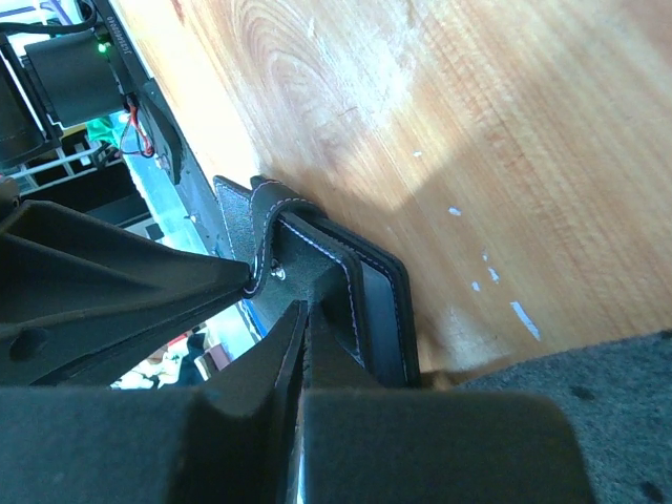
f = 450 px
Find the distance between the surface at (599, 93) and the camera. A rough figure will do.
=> 6 cm
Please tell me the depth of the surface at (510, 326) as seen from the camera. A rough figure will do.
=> 10 cm
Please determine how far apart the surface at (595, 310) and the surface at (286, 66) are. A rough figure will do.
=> 11 cm
